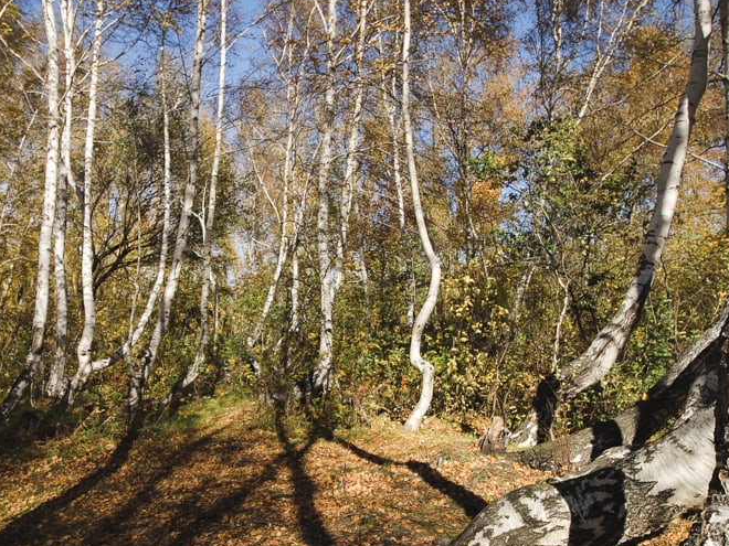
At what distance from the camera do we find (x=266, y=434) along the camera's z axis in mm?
7899

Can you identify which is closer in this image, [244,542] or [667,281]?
[244,542]

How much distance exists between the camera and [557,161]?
7966mm

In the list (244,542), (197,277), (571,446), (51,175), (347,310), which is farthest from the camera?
(197,277)

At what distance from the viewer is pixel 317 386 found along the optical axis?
914cm

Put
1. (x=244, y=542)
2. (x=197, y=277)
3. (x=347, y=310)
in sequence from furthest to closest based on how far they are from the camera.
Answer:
(x=197, y=277)
(x=347, y=310)
(x=244, y=542)

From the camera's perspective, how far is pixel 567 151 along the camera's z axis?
25.9ft

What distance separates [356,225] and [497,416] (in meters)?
7.28

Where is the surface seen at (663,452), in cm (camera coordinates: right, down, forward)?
(180, 114, 315)

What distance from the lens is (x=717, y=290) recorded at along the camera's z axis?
8989 mm

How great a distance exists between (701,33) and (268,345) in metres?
9.90

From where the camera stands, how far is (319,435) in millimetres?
7813

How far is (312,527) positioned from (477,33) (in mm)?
9862

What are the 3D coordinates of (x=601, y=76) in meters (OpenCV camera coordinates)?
(4.88, -4.02, 11.95)

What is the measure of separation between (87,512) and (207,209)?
28.9 ft

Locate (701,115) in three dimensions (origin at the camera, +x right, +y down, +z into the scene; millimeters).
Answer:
(8543, -3868, 14732)

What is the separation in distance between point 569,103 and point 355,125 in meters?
5.01

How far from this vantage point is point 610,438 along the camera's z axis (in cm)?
563

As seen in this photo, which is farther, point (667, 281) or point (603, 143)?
point (603, 143)

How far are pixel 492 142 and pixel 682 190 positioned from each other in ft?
33.7

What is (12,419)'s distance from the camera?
6.91 metres

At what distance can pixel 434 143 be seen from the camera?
1243 centimetres

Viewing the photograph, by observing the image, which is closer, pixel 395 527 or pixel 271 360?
pixel 395 527
